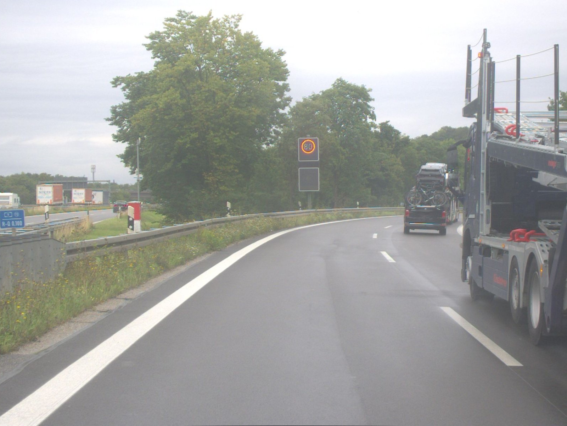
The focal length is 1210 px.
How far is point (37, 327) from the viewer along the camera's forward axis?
12.2m

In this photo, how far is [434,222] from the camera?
52.1 metres

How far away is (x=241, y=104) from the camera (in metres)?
49.5

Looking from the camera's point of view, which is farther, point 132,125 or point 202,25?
point 132,125

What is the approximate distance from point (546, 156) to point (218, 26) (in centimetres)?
3866

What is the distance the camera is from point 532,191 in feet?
53.9

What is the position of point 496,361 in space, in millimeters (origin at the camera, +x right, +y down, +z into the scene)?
(2036, 1412, 11612)

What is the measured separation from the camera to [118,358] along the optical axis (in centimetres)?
1137

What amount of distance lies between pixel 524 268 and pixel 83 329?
501 centimetres

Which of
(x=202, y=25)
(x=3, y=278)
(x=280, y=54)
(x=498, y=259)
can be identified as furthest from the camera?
(x=280, y=54)

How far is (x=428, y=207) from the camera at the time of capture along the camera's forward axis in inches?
2042

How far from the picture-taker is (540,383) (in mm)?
10402

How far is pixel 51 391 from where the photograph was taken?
368 inches

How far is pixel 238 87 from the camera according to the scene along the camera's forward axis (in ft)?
164

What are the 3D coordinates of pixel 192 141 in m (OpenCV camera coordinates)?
(-3.81, -2.97, 50.56)

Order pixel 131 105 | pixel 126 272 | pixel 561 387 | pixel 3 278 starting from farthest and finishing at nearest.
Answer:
pixel 131 105
pixel 126 272
pixel 3 278
pixel 561 387

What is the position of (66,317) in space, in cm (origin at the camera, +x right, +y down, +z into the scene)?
(-248, 118, 1389)

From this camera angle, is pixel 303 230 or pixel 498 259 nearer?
pixel 498 259

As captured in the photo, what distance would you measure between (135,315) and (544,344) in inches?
209

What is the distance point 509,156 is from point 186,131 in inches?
1400

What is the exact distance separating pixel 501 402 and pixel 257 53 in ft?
138

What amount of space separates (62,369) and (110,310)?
17.2 feet

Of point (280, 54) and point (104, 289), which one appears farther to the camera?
point (280, 54)
